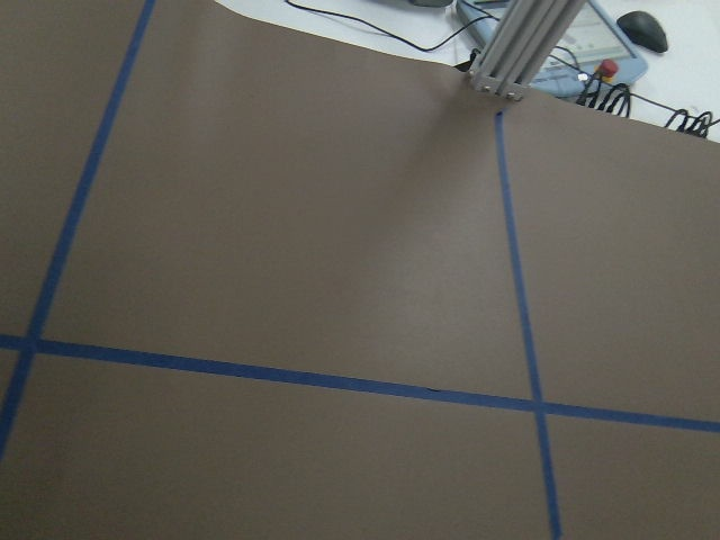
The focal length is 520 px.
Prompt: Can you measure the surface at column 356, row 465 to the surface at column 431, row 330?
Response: 133 millimetres

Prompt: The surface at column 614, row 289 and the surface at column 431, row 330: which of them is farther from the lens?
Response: the surface at column 614, row 289

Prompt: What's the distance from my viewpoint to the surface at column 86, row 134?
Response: 456 millimetres

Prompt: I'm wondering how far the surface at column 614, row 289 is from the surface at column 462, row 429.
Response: 238 millimetres

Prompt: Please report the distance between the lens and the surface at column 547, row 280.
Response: 518 millimetres

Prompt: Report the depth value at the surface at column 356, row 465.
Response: 388 millimetres

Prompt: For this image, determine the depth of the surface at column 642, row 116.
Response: 861 millimetres

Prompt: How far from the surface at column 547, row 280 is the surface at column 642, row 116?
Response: 517 millimetres

